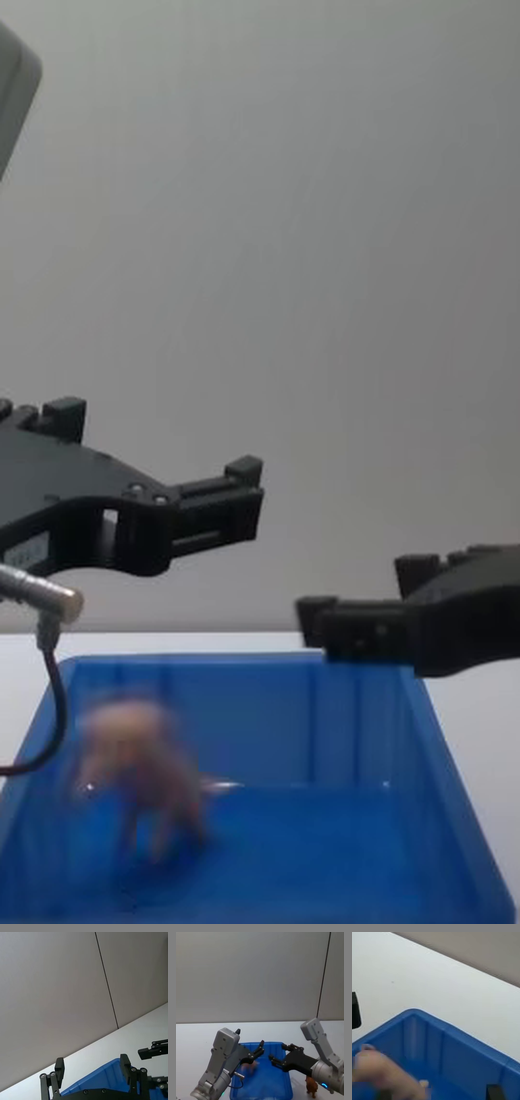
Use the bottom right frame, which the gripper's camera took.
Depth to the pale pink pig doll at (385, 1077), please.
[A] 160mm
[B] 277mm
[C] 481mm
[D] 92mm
B
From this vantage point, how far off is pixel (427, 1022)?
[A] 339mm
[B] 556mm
A
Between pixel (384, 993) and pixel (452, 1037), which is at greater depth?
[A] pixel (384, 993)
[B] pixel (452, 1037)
A
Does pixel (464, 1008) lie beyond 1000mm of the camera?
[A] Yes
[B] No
B
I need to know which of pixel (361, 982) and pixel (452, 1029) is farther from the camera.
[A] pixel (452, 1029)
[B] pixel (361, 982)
B
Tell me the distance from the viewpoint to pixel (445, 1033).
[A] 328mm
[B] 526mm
A
